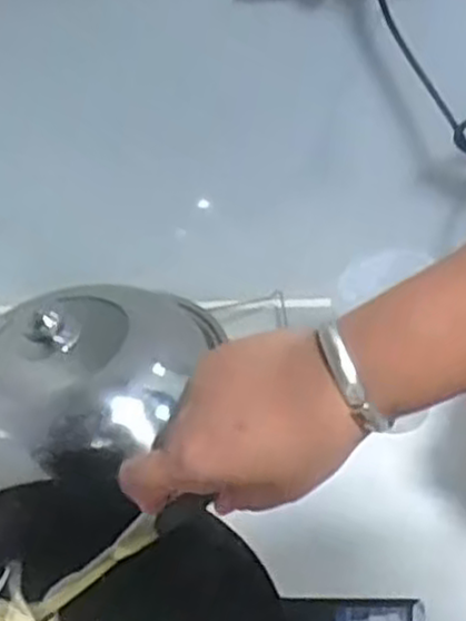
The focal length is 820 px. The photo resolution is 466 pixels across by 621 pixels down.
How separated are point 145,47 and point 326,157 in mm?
229

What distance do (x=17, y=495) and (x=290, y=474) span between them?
34.2 cm

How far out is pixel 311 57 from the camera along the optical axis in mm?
836

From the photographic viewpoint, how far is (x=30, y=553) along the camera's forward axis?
658mm

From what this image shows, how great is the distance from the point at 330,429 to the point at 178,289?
796 millimetres

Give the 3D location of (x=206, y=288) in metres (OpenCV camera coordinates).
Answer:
(-0.034, -0.026, 1.146)

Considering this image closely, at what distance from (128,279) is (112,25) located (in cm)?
34.7

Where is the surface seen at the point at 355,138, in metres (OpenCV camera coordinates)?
(0.132, -0.179, 0.892)

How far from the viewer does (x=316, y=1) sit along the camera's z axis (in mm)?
779

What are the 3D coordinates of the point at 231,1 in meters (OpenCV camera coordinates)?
(0.003, -0.287, 0.825)

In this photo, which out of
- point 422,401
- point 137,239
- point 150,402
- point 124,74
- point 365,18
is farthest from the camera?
point 137,239

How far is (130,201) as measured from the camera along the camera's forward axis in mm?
1115

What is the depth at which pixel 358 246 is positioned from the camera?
1017mm

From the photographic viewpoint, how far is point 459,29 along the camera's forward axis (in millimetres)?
872

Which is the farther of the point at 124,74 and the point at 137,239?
the point at 137,239

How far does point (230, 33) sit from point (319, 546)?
20.14 inches

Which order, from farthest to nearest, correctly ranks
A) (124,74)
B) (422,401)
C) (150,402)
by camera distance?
1. (124,74)
2. (150,402)
3. (422,401)

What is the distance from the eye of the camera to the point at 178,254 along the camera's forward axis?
112.0 centimetres

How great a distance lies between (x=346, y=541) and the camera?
2.364ft

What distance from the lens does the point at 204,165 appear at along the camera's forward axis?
1021mm

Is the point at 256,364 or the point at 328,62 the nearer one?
the point at 256,364

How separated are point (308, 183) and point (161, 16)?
23.1 cm
